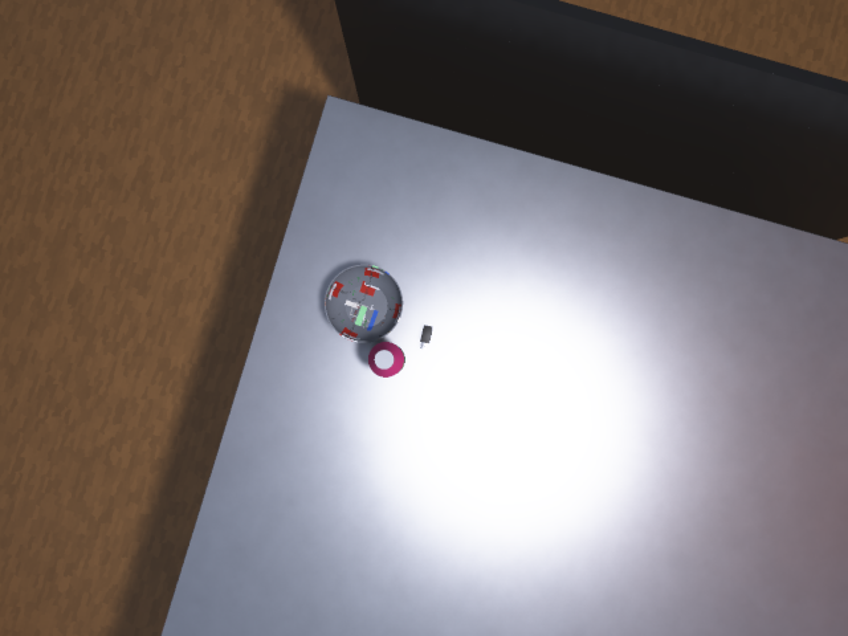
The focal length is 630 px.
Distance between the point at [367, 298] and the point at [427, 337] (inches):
5
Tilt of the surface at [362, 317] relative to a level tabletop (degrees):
1
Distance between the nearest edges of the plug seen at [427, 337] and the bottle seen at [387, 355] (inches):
1
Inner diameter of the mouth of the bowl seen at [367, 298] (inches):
5
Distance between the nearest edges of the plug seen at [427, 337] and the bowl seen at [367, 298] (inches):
2
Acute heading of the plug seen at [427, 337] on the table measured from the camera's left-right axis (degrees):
77
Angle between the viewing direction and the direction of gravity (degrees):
4
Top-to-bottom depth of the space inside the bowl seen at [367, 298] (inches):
2
